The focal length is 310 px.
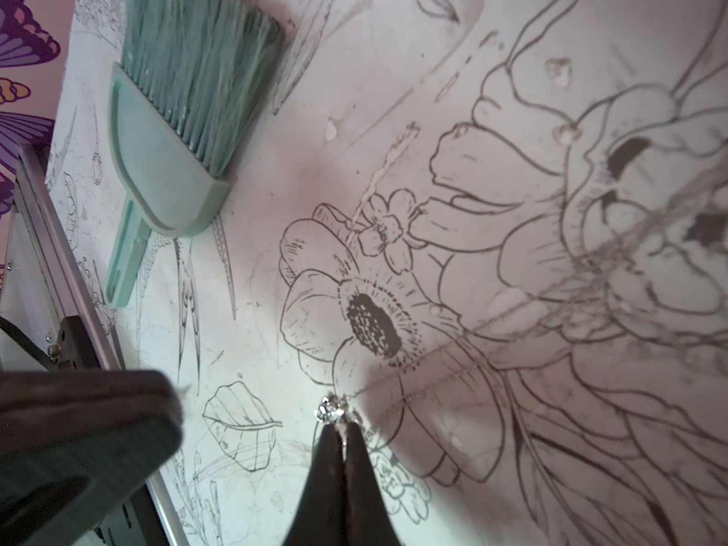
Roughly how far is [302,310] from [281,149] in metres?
0.061

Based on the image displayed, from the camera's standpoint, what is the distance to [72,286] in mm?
246

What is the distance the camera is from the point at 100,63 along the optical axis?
19.8cm

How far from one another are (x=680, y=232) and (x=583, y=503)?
0.204ft

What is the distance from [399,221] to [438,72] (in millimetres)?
41

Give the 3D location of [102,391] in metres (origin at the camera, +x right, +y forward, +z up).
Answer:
(-0.048, 0.053, -0.020)

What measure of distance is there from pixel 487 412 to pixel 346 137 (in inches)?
3.58

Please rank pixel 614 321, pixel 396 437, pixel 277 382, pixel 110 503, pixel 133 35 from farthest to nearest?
pixel 133 35 → pixel 277 382 → pixel 396 437 → pixel 614 321 → pixel 110 503

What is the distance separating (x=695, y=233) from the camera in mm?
68

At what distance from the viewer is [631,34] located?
70 millimetres

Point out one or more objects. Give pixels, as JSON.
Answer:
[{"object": "necklace", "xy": [331, 411]}]

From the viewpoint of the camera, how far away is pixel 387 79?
97 mm

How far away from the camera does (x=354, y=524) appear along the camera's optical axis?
2.43 inches

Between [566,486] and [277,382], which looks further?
[277,382]

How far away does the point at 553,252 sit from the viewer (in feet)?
0.262

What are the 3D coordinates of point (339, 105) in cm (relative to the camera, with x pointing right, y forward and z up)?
(-0.9, 10.6, 5.5)

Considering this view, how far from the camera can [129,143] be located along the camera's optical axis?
17.0 centimetres

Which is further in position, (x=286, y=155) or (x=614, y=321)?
(x=286, y=155)
